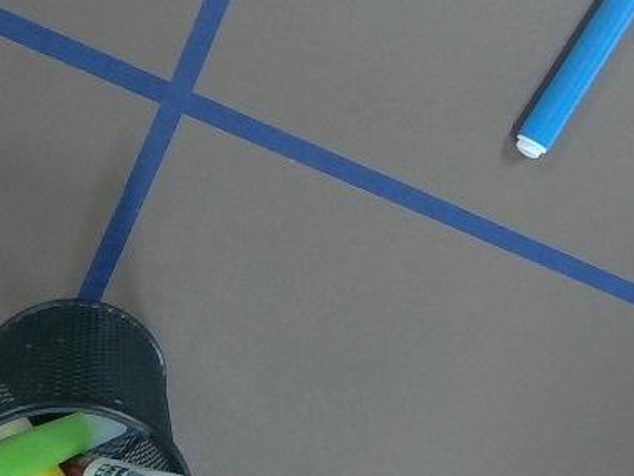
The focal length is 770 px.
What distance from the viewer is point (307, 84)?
0.33m

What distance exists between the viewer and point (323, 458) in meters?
0.39

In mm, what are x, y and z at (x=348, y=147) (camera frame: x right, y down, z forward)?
(14, -41, 344)

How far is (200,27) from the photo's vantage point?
312 mm

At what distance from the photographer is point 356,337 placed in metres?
0.37

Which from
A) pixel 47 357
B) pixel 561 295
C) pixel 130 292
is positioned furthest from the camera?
pixel 561 295

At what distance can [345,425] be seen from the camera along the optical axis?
38.6cm

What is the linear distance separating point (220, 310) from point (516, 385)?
16.0 centimetres

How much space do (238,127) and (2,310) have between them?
0.418 feet

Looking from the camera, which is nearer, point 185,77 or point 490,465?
point 185,77

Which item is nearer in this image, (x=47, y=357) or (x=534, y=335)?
(x=47, y=357)

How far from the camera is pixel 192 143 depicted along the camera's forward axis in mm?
326

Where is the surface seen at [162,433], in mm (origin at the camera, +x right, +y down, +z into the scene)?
(-54, 68, 271)

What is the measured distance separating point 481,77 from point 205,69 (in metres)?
0.13

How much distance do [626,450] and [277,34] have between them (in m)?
0.29

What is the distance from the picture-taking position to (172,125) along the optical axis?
0.32 meters

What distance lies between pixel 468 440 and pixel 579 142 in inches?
6.29

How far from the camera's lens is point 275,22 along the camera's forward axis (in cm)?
31.9

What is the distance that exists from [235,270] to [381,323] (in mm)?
77

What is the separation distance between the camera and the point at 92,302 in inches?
13.13

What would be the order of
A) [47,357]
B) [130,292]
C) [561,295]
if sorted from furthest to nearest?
1. [561,295]
2. [130,292]
3. [47,357]

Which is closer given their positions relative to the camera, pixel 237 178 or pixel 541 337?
pixel 237 178

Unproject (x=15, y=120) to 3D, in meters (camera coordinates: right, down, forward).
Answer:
(-0.122, -0.047, 0.305)
